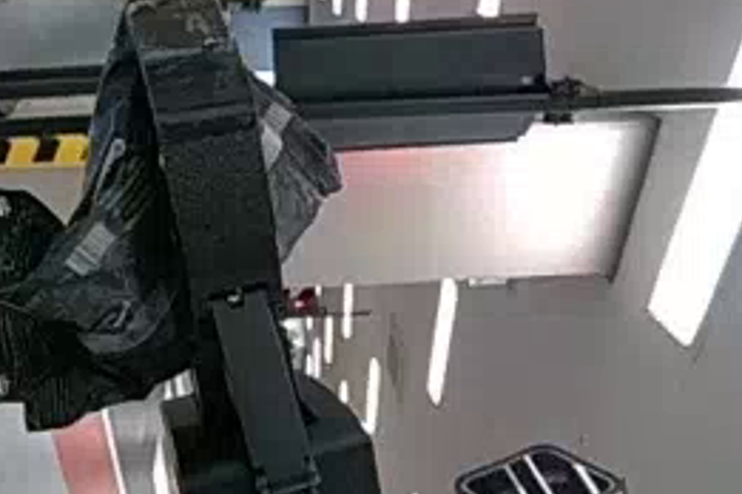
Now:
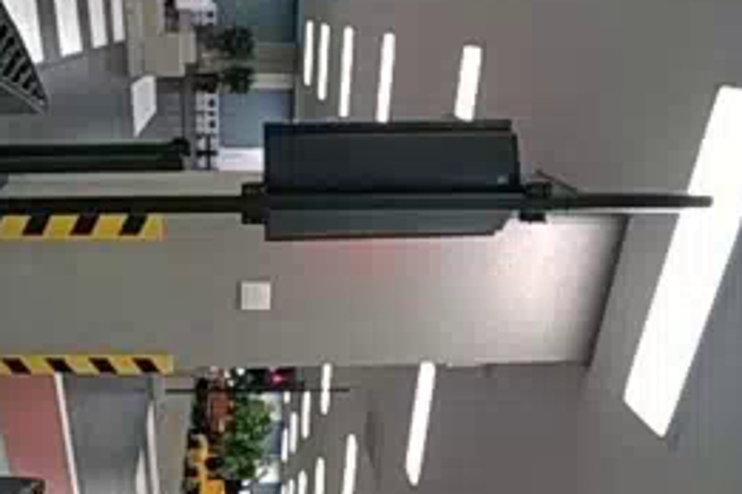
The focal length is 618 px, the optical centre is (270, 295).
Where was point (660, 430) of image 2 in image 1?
[686, 342]
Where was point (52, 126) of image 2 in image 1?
[59, 49]
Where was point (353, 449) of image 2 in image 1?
[376, 373]
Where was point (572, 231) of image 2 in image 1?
[601, 133]
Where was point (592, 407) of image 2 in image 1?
[617, 320]
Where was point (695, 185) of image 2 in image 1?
[735, 77]
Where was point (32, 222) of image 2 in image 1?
[43, 148]
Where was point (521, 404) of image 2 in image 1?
[544, 319]
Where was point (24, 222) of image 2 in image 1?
[34, 148]
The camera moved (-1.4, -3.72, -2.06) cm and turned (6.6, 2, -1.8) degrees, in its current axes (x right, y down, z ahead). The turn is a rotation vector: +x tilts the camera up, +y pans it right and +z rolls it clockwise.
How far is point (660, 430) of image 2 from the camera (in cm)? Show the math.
Same point in image 1: (686, 342)
Lens distortion: small
Corrected for the turn = (686, 342) rotated by (-6.6, -2, 1.8) degrees = (659, 425)
Parallax in y = 425 - 430 = -5 px, too small to triangulate
Estimated depth ≈ 227.7 cm
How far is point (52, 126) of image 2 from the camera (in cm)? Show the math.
Same point in image 1: (59, 49)
Lens distortion: small
Corrected for the turn = (59, 49) rotated by (-6.6, -2, 1.8) degrees = (50, 119)
Parallax in y = 119 - 126 = -7 px, too small to triangulate
Estimated depth ≈ 367.4 cm
